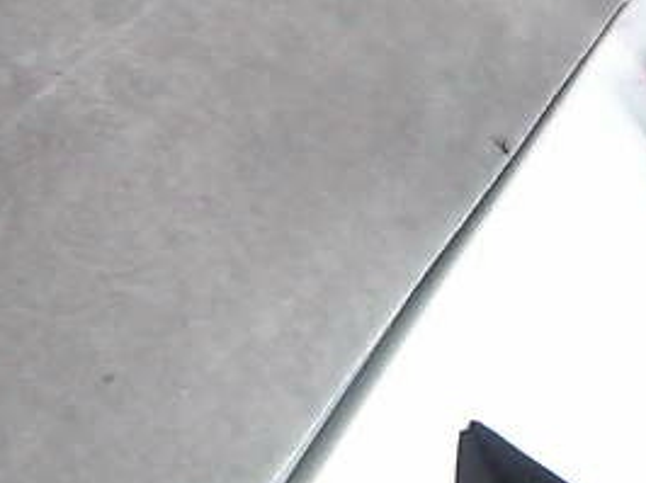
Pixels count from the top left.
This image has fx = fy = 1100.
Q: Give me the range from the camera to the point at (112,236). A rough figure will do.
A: 36 cm
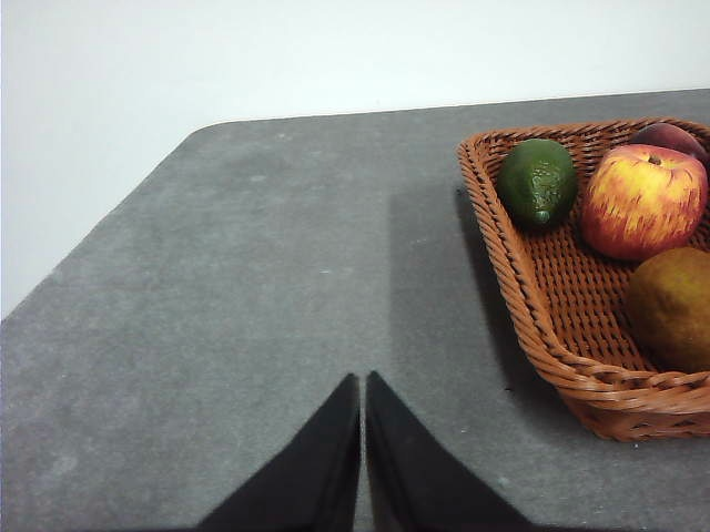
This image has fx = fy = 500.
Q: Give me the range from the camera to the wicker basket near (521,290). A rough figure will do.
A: 25 cm
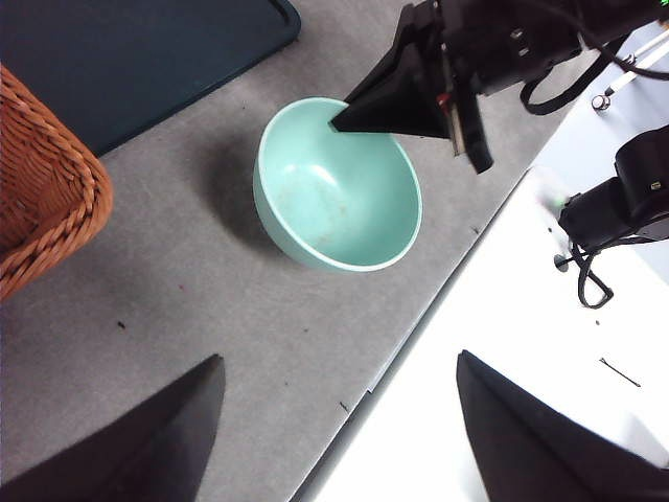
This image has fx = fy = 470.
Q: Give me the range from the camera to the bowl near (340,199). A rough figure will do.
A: 37 cm
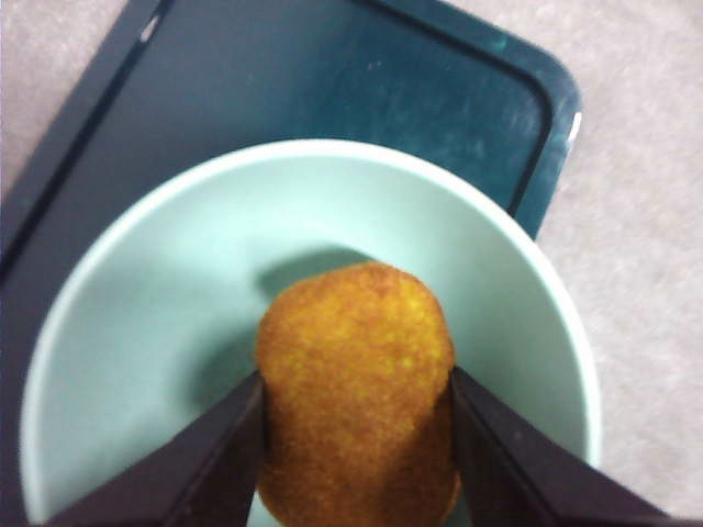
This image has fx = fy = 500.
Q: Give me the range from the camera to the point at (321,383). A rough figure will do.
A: 11 cm
